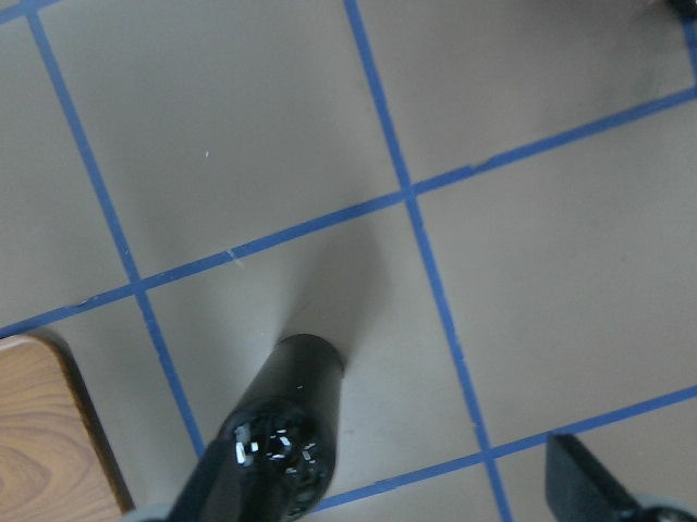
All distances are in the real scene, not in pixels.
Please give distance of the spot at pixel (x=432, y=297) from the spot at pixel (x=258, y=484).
approximately 223mm
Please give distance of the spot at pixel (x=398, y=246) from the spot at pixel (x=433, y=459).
approximately 191mm
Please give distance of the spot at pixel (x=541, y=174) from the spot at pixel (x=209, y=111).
approximately 272mm
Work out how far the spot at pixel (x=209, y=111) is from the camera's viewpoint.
approximately 404mm
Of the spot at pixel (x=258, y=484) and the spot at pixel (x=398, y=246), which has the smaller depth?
the spot at pixel (x=258, y=484)
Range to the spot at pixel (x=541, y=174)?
approximately 405mm
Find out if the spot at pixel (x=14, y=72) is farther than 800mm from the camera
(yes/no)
no
